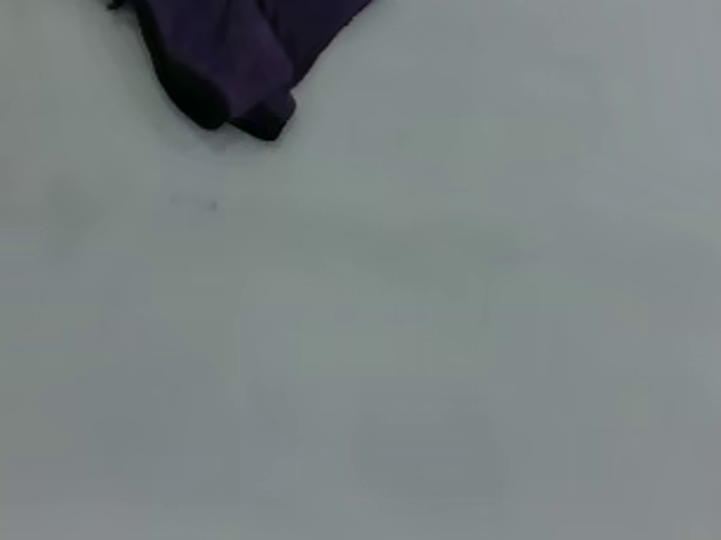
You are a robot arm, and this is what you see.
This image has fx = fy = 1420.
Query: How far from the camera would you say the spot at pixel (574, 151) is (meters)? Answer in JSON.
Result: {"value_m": 0.574}
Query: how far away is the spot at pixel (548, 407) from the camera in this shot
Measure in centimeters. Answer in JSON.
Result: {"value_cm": 51.4}
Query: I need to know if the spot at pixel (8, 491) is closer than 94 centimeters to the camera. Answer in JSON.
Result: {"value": true}
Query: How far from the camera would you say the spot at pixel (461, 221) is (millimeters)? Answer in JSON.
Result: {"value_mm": 552}
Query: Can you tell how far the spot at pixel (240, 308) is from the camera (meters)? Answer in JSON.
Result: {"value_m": 0.525}
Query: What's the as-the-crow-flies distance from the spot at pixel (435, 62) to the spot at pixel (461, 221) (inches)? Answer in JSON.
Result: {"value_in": 3.1}
